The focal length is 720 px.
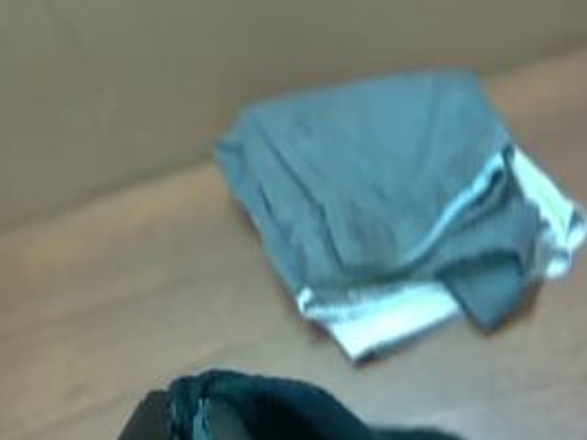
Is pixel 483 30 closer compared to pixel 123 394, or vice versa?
pixel 123 394

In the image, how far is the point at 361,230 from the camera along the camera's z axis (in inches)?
26.12

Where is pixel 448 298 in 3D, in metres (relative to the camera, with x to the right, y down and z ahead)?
(0.136, 0.070, 0.689)

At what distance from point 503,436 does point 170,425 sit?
597 millimetres

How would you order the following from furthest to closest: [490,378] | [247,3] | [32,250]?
[32,250] > [247,3] > [490,378]

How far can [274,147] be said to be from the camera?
0.719 meters

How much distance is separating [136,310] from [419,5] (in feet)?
1.473

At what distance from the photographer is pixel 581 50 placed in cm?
88.6

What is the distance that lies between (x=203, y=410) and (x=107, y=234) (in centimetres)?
78.2

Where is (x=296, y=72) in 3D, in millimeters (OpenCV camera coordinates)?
(2, -169, 822)

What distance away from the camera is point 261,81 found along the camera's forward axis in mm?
819

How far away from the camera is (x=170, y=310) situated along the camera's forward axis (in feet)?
2.492

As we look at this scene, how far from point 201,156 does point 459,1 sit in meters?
0.344

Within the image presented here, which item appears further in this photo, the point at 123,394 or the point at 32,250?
the point at 32,250

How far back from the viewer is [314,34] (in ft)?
2.592

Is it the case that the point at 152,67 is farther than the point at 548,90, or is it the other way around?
the point at 548,90

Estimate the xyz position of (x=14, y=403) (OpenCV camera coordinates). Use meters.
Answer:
(-0.286, 0.189, 0.719)

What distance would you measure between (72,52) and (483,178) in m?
0.419

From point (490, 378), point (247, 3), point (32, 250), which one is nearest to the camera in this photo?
point (490, 378)

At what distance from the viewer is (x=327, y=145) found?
0.726 m

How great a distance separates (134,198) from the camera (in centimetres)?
86.8

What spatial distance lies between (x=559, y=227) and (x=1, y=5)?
570 millimetres

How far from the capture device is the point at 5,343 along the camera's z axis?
30.13 inches
